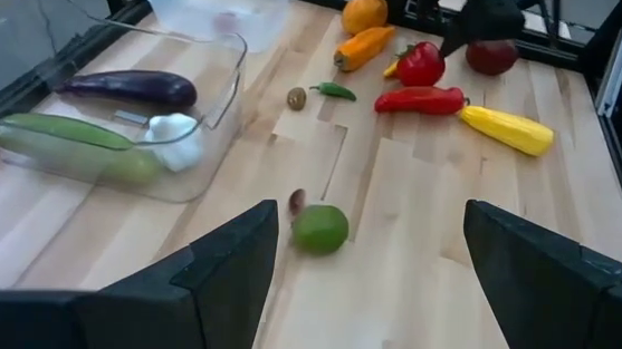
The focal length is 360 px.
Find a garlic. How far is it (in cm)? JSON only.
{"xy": [179, 154], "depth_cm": 36.8}
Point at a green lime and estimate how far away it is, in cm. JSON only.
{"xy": [321, 225], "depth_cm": 33.1}
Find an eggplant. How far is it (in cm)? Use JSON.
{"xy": [160, 88], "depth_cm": 41.7}
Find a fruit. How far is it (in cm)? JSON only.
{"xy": [365, 8], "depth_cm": 56.4}
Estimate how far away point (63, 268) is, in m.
0.312
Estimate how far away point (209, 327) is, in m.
0.064
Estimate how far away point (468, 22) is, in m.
0.360
